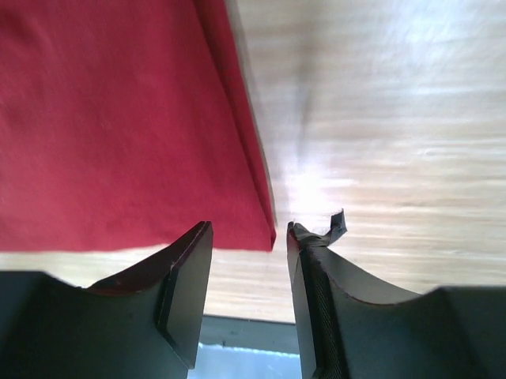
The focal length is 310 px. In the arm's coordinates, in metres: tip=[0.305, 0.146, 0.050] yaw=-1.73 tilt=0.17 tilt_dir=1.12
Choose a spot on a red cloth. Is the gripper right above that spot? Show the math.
Red cloth: pixel (129, 142)
Going straight down, the gripper lands at: (260, 173)
Gap right in the picture ≈ -0.072 m
Gap up in the picture ≈ 0.015 m
Picture right, in the arm's axes = (cos(yaw), sin(yaw)) = (cos(-1.73), sin(-1.73)) = (-0.159, -0.987)
Picture up, in the arm's axes = (-sin(yaw), cos(yaw)) = (0.987, -0.159)
Move = gap right × picture right + gap up × picture up = -0.072 × (-0.159, -0.987) + 0.015 × (0.987, -0.159) = (0.026, 0.069) m
Target = tip + move = (0.305, 0.146) + (0.026, 0.069) = (0.331, 0.215) m
Distance to move = √(0.026² + 0.069²) = 0.074 m
Lined up (within 0.02 m)? 0.074 ≥ 0.02, so no
